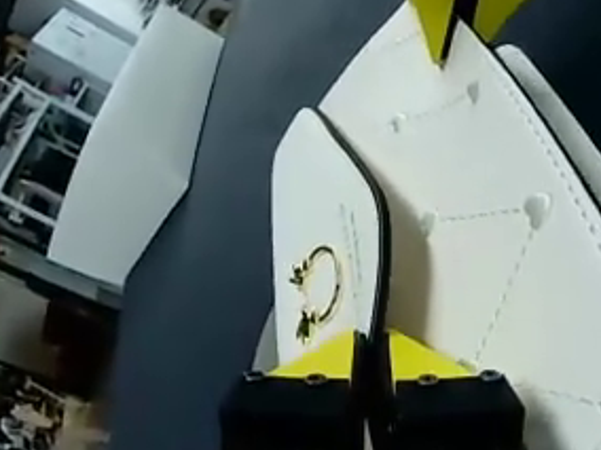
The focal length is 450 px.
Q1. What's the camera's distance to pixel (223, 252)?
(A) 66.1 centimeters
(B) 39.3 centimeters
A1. B

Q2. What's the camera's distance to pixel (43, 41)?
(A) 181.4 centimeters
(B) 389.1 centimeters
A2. B

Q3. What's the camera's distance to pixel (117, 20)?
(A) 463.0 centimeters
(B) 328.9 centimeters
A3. A

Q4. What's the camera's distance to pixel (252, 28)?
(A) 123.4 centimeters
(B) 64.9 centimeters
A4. B

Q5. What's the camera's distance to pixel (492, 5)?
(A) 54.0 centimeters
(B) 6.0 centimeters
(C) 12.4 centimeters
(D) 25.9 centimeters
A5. C

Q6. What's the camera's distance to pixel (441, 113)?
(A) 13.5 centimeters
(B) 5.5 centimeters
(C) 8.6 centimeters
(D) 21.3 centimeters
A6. A

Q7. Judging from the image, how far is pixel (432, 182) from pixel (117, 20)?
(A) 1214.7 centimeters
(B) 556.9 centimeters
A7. B

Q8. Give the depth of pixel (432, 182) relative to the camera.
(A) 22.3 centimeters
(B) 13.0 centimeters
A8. B

